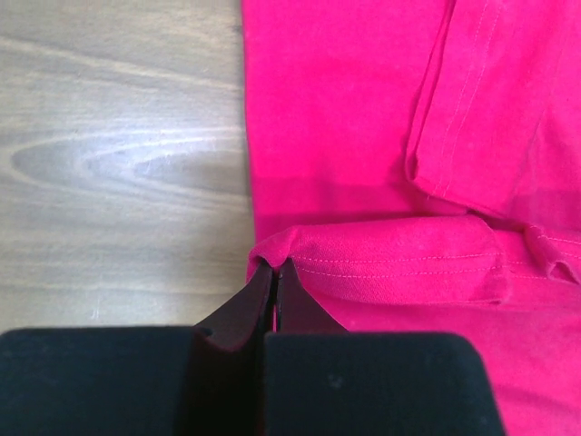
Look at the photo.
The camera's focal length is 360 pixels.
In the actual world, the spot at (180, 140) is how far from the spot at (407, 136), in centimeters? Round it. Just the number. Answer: 13
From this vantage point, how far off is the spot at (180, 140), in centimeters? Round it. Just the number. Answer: 19
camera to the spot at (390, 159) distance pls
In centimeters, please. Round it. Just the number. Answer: 20
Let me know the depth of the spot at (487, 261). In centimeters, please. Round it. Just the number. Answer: 18
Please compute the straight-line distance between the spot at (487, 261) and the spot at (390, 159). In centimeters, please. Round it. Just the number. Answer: 7
